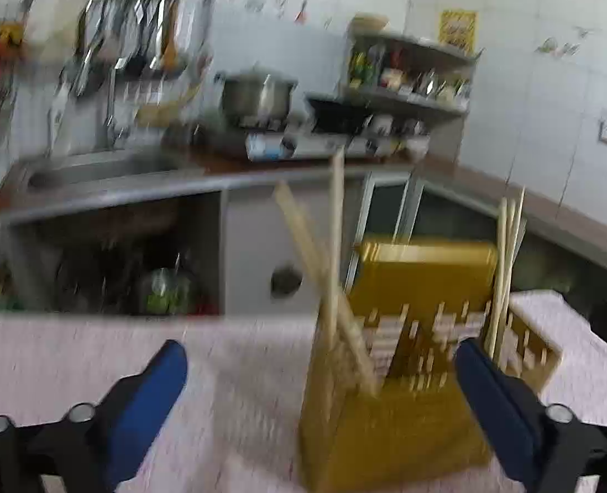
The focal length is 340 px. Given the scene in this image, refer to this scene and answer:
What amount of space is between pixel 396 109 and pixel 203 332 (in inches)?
75.20

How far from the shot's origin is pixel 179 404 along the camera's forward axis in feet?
0.824

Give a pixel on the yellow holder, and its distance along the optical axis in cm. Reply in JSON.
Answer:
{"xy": [397, 394], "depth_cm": 14.2}

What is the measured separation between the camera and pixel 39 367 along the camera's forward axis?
0.242m

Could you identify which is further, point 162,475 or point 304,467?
point 304,467

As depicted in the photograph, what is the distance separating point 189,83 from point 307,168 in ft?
2.088

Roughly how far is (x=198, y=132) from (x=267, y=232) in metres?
0.464

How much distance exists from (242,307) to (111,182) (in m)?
0.614

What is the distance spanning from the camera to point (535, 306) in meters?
0.450

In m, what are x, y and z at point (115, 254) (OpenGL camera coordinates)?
(-0.641, -0.026, -1.039)

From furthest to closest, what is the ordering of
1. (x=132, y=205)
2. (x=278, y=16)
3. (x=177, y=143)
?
(x=278, y=16)
(x=177, y=143)
(x=132, y=205)

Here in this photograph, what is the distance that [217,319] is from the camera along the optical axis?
1.090 metres

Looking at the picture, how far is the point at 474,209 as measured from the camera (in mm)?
1259

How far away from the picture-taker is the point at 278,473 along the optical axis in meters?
0.209

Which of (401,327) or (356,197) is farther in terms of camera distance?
(356,197)

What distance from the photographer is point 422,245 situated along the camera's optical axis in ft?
0.676

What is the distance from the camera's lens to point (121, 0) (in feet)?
2.720

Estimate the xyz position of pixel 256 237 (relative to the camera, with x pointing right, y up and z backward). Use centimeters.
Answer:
(-14.7, 2.7, -107.4)
